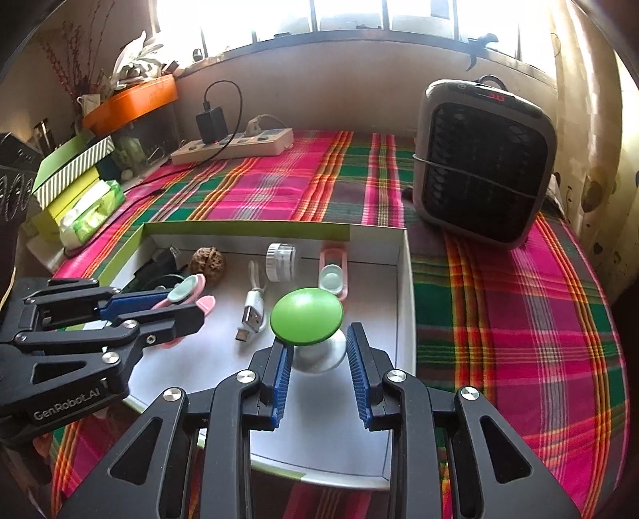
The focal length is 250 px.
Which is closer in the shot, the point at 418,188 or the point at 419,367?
the point at 419,367

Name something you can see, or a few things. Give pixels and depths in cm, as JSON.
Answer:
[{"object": "green dome", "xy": [306, 316], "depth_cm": 10.5}, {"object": "pink clip", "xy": [191, 289], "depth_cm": 13.0}]

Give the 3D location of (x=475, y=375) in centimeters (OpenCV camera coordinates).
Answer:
(9.5, 6.5, 11.5)

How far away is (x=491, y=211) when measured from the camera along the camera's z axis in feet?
0.506

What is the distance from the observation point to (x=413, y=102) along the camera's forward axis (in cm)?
36.4

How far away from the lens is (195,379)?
0.129 metres

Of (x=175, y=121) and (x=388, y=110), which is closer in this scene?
(x=388, y=110)

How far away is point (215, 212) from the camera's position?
254mm

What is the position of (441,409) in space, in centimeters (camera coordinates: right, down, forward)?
(4.0, 4.6, 6.3)

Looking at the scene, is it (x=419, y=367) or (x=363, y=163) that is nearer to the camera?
(x=419, y=367)

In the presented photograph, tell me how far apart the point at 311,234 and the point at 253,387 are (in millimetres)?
117

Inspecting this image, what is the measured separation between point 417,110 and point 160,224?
0.464m

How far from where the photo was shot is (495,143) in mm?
122

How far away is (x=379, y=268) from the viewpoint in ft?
0.579

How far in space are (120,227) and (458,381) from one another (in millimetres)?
430

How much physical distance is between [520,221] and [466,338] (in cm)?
10.3

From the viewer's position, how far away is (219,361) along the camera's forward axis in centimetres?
13.7

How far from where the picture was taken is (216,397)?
0.065 m
